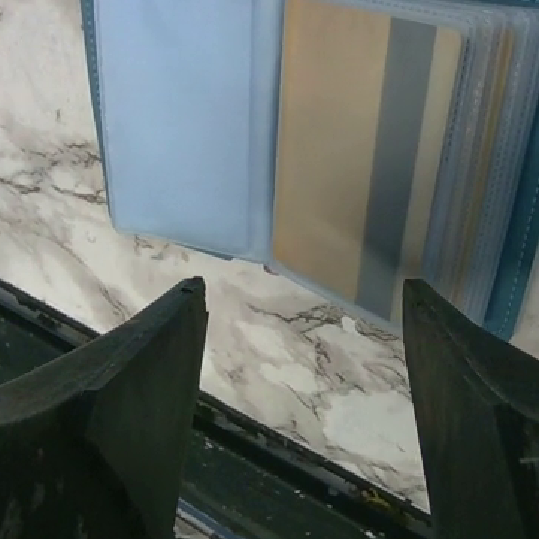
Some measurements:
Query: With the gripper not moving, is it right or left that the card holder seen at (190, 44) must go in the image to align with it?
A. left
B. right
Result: B
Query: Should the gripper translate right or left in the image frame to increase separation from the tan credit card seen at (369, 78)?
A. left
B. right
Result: A
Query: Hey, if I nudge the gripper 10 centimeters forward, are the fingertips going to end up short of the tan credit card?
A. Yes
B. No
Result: B
